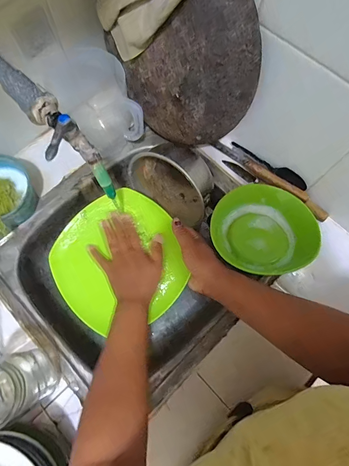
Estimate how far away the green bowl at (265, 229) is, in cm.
49.2
